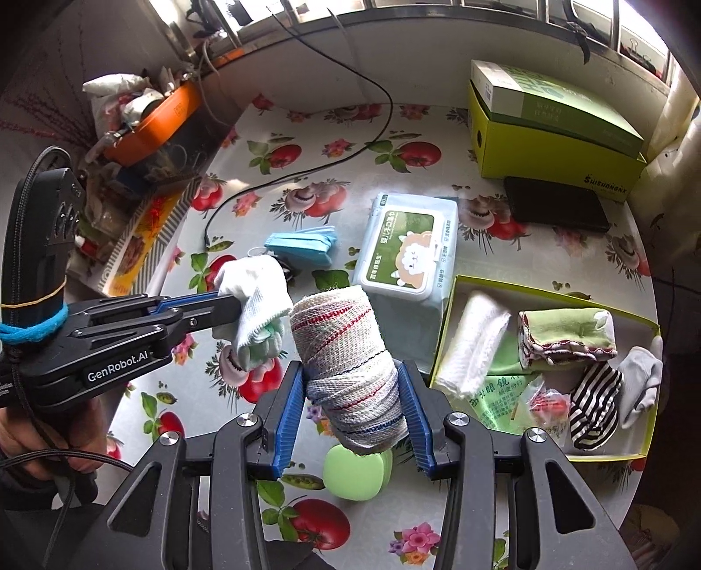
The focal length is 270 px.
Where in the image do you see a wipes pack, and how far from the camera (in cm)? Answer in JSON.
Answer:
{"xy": [405, 252], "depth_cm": 22.7}

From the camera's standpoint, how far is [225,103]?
46.0cm

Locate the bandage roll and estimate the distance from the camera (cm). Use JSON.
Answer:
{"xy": [350, 373], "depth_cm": 10.7}

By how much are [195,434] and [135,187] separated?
643 mm

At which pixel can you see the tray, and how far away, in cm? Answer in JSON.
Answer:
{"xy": [545, 296], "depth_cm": 21.1}

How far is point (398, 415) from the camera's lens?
0.110 m

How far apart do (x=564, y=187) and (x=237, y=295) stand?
42.5 cm

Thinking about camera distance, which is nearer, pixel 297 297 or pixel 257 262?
pixel 257 262

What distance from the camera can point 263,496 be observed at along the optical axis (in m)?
0.234

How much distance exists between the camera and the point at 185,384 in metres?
0.315

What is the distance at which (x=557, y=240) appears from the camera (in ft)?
0.844

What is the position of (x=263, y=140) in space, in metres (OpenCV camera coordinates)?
(-0.175, -0.321, 0.460)

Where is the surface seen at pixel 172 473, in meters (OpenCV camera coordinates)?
(-0.048, 0.048, 0.050)

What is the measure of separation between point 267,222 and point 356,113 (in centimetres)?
29.4

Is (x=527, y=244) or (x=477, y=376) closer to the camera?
(x=477, y=376)

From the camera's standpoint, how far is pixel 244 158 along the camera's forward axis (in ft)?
1.464

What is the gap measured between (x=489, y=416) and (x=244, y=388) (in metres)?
0.264

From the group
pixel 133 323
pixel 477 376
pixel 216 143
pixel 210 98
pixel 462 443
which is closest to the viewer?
pixel 462 443

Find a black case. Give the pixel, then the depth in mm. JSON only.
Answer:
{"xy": [554, 203], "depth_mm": 266}

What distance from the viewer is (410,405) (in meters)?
0.095

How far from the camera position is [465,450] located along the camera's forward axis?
6.2 centimetres

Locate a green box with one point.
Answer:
(552,126)
